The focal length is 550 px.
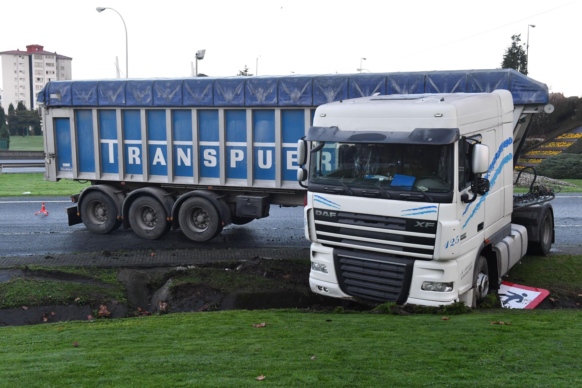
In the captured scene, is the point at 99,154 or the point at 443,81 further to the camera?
the point at 99,154

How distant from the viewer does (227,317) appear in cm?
695

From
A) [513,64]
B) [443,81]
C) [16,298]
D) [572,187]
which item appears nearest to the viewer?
[16,298]

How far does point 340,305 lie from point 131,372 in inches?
155

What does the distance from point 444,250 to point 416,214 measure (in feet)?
1.74

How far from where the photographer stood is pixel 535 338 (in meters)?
5.53

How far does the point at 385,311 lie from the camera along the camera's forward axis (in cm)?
697

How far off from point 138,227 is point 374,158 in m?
7.35

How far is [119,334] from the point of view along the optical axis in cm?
604

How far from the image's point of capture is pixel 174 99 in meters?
11.7

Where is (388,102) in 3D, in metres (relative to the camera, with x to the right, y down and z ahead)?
(1.22, -1.14, 6.84)

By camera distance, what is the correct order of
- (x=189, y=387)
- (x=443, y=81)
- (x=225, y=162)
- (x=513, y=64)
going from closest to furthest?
(x=189, y=387) < (x=443, y=81) < (x=225, y=162) < (x=513, y=64)

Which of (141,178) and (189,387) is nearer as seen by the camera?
(189,387)

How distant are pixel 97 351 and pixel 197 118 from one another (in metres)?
7.09

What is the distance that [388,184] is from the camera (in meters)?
6.68

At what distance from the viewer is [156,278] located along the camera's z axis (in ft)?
30.3

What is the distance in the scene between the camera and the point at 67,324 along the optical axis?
6.80m

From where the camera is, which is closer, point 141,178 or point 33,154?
point 141,178

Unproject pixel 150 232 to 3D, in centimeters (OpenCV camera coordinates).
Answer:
(-318, 88, 1244)

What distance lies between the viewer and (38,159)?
4262 cm

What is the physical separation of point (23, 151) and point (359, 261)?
145 feet

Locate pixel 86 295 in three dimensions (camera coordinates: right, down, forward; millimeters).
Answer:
(-2984, 1480, 8016)

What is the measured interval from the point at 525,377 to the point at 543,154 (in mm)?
33890
